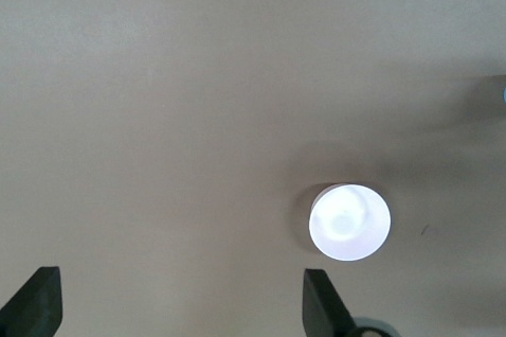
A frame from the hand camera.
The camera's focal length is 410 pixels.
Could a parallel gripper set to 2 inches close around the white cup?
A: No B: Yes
A

